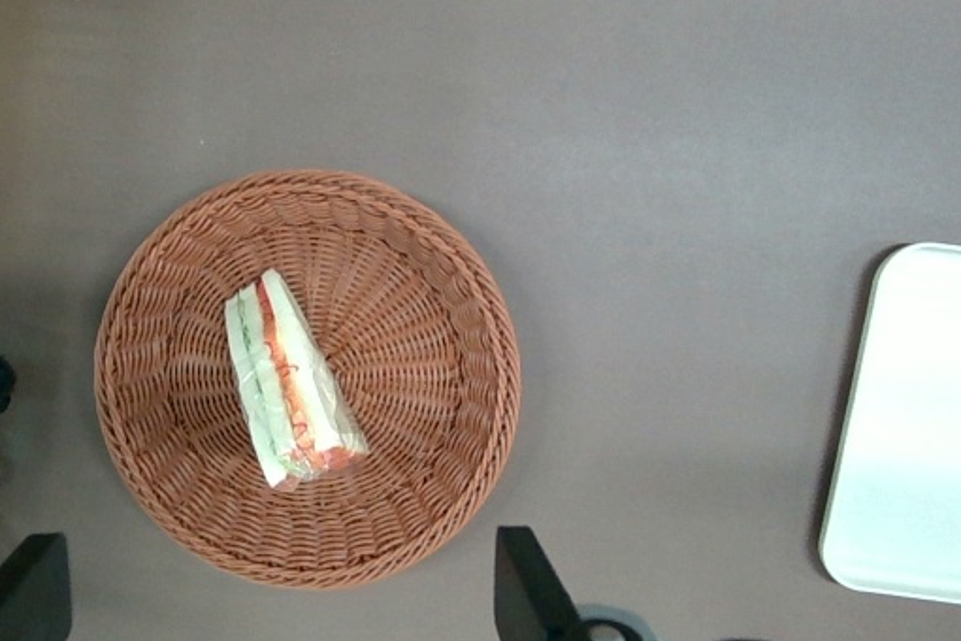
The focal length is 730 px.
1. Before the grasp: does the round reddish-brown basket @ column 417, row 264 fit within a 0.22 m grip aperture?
no
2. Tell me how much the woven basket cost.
Can't tell from the photo.
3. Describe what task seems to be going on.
A gripper seems to be moving a wrapped sandwich between a basket and a tray.
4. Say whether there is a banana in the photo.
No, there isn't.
